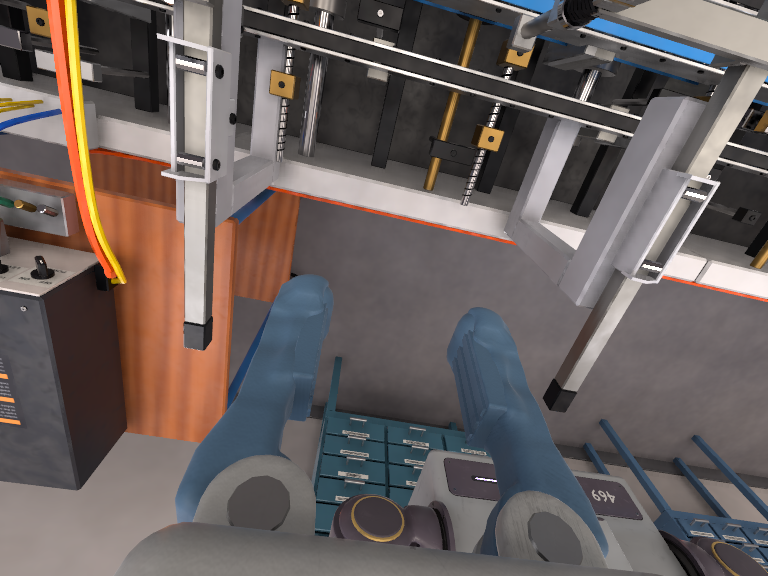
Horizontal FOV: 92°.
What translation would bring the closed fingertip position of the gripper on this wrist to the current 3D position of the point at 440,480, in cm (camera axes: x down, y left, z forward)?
(22.9, -6.8, 34.0)

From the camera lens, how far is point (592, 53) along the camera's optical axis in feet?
2.201

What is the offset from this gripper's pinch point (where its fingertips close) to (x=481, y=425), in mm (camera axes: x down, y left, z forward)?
(23, -21, -30)

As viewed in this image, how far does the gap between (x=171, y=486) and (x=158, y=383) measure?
3.308 feet

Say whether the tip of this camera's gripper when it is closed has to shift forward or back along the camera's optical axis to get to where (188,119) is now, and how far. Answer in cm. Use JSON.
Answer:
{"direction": "forward", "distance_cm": 27.8}

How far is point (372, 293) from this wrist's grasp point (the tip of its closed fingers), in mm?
1650

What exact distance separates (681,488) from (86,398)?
2.911 metres

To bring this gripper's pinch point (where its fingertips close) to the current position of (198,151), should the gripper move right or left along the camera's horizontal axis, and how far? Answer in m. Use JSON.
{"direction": "left", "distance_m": 0.210}

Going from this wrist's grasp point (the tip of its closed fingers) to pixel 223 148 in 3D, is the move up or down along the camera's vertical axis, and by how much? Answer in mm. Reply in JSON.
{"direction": "up", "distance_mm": 176}

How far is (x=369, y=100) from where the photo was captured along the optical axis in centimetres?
110.9

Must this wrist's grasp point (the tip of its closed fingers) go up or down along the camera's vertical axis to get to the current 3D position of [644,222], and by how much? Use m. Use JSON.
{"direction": "up", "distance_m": 0.095}

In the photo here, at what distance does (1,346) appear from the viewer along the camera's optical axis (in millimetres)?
566

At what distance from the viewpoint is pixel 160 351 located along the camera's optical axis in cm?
77.7

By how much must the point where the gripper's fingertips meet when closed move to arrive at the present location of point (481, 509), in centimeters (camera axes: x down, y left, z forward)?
(25.2, -11.3, 31.8)

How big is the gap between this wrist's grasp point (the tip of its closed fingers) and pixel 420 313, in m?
1.717

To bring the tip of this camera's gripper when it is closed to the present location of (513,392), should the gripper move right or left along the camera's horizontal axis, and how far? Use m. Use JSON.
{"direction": "right", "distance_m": 0.030}

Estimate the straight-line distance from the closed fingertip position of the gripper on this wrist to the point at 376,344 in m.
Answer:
1.804

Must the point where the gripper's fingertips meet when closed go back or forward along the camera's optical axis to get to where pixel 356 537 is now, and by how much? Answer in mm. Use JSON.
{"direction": "forward", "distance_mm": 247}

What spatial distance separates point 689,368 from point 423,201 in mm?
2056

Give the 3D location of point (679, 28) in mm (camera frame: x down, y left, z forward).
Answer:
(-247, -282, 354)
